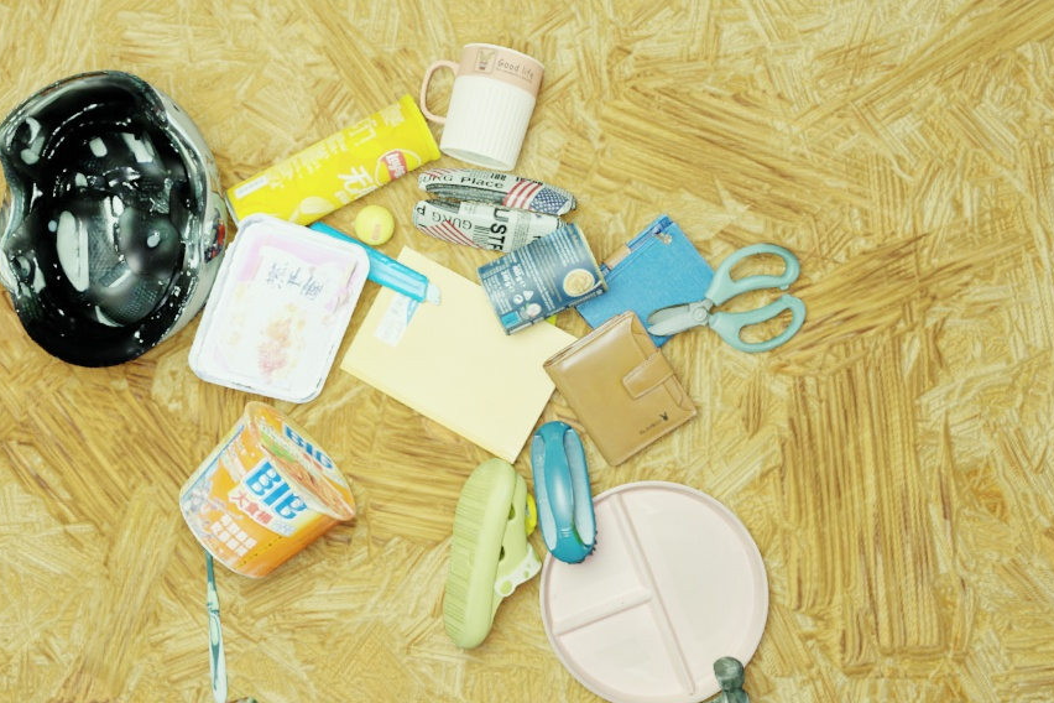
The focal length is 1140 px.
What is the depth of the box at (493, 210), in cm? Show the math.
Edges: (417, 177), (575, 206)
True size across the view ≈ 16.2 cm
Size in the image = sqrt((575 - 417)^2 + (206 - 177)^2) = 161 px
Depth = focal length * true size / size in the image = 1140 * 16.2 / 161 = 114.7 cm
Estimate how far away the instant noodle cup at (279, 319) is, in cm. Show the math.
Edges: (308, 228), (244, 392)
True size across the view ≈ 17.3 cm
Size in the image = sqrt((308 - 244)^2 + (392 - 228)^2) = 176 px
Depth = focal length * true size / size in the image = 1140 * 17.3 / 176 = 112.1 cm
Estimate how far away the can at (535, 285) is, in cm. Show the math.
Edges: (490, 302), (592, 251)
True size across the view ≈ 11.1 cm
Size in the image = sqrt((592 - 490)^2 + (302 - 251)^2) = 114 px
Depth = focal length * true size / size in the image = 1140 * 11.1 / 114 = 111.0 cm
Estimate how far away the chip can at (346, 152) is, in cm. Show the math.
Edges: (237, 221), (427, 124)
True size across the view ≈ 21.5 cm
Size in the image = sqrt((427 - 237)^2 + (221 - 124)^2) = 213 px
Depth = focal length * true size / size in the image = 1140 * 21.5 / 213 = 115.1 cm
